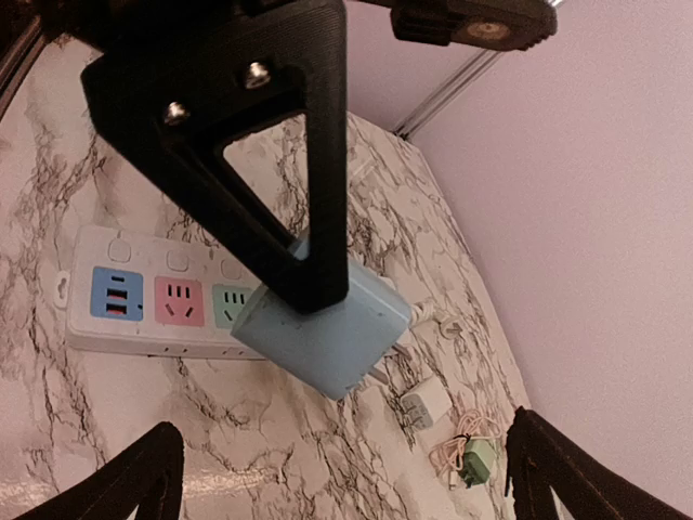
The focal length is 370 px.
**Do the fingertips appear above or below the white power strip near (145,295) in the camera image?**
below

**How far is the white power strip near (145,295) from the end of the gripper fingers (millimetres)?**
173 mm

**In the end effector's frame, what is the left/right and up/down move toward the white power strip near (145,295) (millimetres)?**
left by 121 mm, then down by 27 mm

